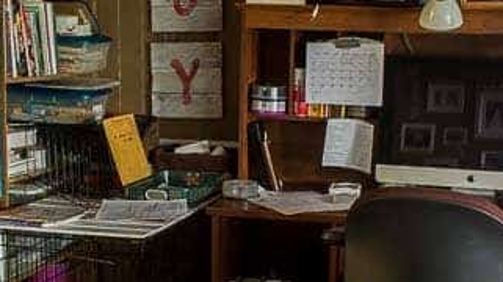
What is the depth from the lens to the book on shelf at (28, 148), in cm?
328.9
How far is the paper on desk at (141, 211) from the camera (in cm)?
305.9
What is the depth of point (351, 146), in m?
3.39
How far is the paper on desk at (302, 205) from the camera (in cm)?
316.8
